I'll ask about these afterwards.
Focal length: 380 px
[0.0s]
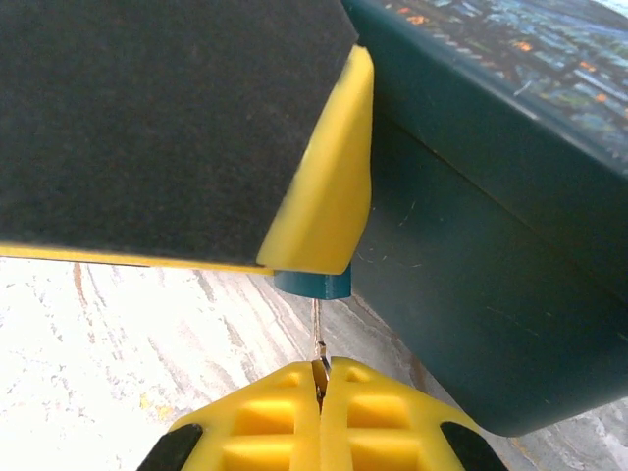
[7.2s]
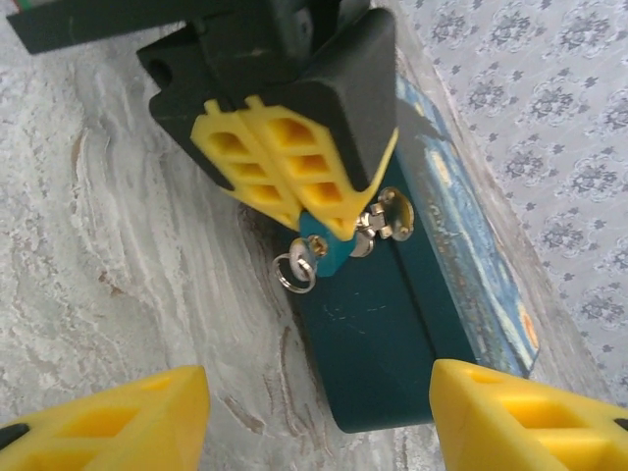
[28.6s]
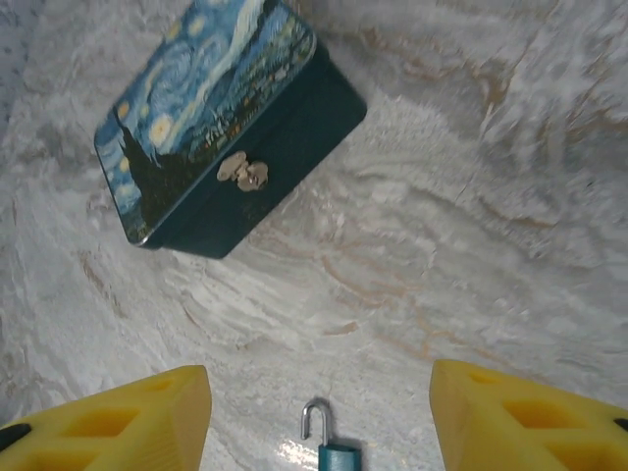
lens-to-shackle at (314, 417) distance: 0.239 metres
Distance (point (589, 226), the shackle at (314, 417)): 0.187 metres
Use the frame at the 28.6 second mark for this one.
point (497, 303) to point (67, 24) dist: 0.697 metres
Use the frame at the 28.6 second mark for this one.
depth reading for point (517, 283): 0.197 metres
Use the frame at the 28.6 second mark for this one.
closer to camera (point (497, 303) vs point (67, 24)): point (497, 303)
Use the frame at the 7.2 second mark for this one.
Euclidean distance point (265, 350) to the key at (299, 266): 0.081 metres
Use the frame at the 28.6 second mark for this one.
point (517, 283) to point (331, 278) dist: 0.110 metres
